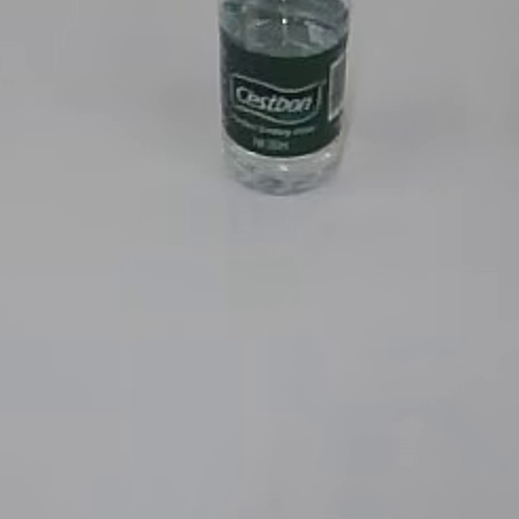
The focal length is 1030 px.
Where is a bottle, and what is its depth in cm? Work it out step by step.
Location: (283, 64)
Edge pixels: (220, 65), (347, 65)
Span in the image = 347 − 220 = 127 px
True span ≈ 5.7 cm
Depth = focal length × true span ÷ span in the image = 1030 × 5.7 ÷ 127 = 46.2 cm
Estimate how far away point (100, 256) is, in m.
0.482
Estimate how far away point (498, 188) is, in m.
0.511
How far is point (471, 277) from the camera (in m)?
0.473
